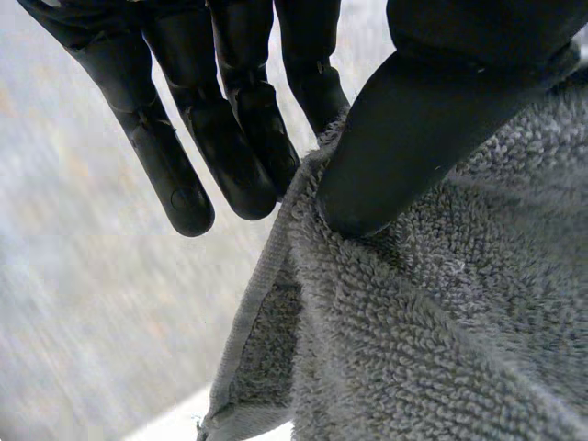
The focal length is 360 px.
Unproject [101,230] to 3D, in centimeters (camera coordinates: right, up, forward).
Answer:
(-31.6, -1.1, 58.7)

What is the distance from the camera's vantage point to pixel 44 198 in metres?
0.55

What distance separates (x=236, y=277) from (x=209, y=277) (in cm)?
5.0

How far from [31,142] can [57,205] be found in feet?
0.33

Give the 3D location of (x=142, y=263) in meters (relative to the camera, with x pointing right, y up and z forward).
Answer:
(-0.260, -0.068, 0.615)

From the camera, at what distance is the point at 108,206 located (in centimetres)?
59.0

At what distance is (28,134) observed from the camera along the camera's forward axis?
54.1cm

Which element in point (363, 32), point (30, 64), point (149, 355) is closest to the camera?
point (30, 64)

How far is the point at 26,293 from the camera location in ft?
1.80

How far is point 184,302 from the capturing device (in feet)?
2.12

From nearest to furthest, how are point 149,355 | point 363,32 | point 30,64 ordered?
point 30,64 → point 149,355 → point 363,32

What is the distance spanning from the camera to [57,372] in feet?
1.87

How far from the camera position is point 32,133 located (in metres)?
0.54

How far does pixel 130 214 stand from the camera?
1.980 feet

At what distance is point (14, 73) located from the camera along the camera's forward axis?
0.53 meters

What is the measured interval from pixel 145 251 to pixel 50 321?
176 millimetres

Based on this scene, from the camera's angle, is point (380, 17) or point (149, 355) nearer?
point (149, 355)

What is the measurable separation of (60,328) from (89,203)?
20.4 centimetres

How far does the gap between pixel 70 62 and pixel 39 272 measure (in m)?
0.33

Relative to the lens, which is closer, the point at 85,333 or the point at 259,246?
the point at 85,333

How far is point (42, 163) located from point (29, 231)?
4.13 inches

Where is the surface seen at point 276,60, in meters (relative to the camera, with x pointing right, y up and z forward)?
(-0.036, 0.317, 0.697)
